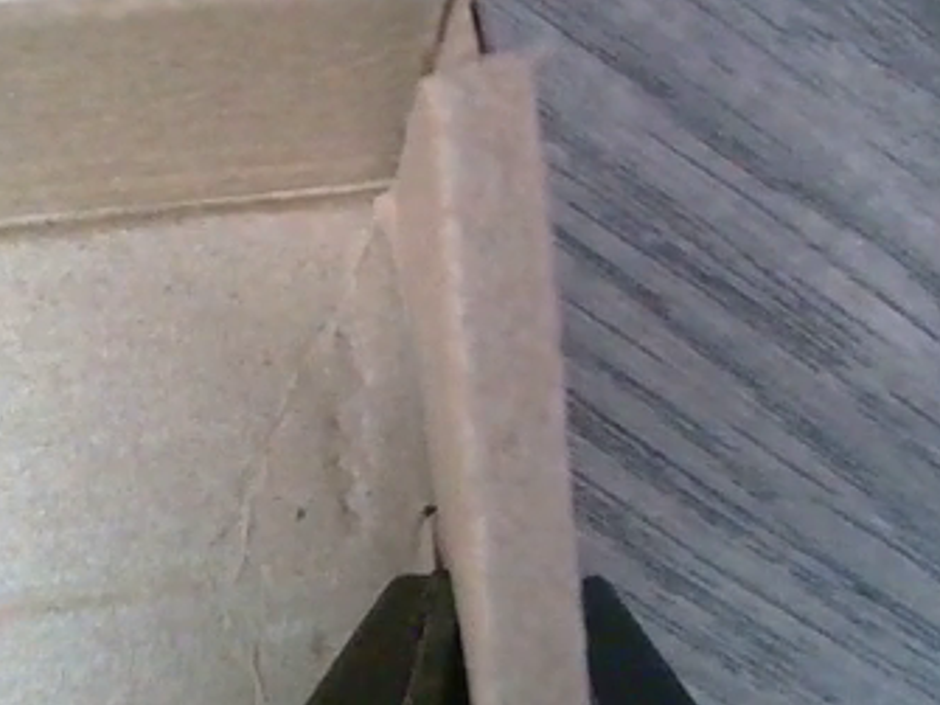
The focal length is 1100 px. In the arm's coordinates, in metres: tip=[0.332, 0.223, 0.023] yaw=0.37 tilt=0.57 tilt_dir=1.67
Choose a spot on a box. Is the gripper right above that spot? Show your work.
Box: at (71, 279)
Spot straight below the gripper: (498, 639)
Gap right in the image ≈ -0.039 m
Gap up in the image ≈ 0.032 m
Image right, in the arm's axes = (cos(yaw), sin(yaw)) = (cos(0.37), sin(0.37)) = (0.932, 0.362)
Image up, in the arm's axes = (-sin(yaw), cos(yaw)) = (-0.362, 0.932)
Move = gap right × image right + gap up × image up = -0.039 × (0.932, 0.362) + 0.032 × (-0.362, 0.932) = (-0.048, 0.016) m
Target = tip + move = (0.332, 0.223) + (-0.048, 0.016) = (0.284, 0.239) m
Distance to move = √((-0.048)² + 0.016²) = 0.051 m
Lined up (within 0.02 m)? 0.051 ≥ 0.02, so no
